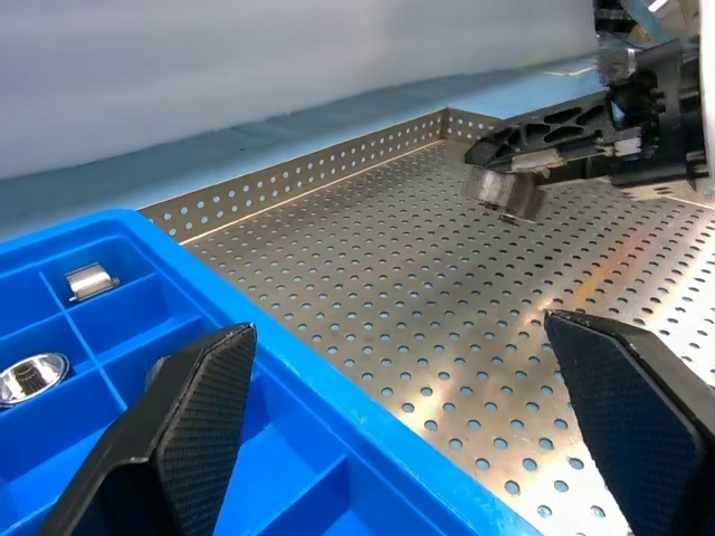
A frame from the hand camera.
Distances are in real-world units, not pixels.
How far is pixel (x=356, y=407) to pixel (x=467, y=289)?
It comes to 169 mm.
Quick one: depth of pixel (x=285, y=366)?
Around 172 mm.
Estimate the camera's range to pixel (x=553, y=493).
186 mm.
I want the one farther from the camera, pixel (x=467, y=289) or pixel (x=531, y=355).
Pixel (x=467, y=289) is more distant.
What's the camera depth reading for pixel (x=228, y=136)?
The depth is 574 mm.
